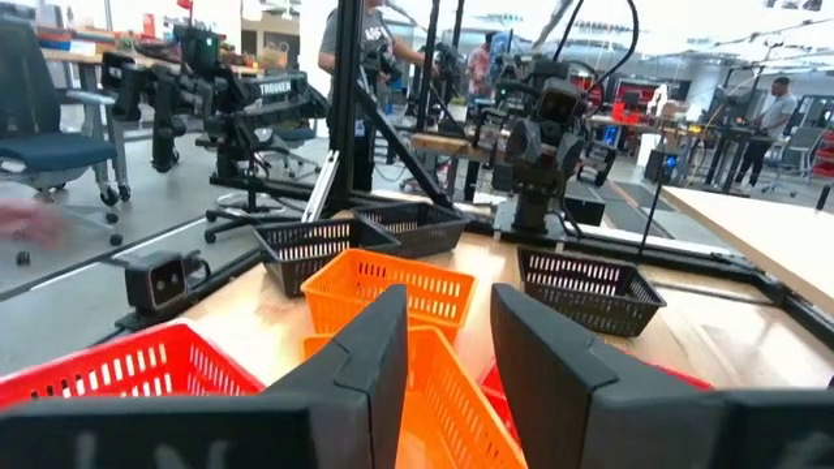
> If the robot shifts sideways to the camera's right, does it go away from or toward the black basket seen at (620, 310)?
toward
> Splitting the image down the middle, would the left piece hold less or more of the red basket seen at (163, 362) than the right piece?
more
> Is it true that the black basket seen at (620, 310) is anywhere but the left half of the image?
yes
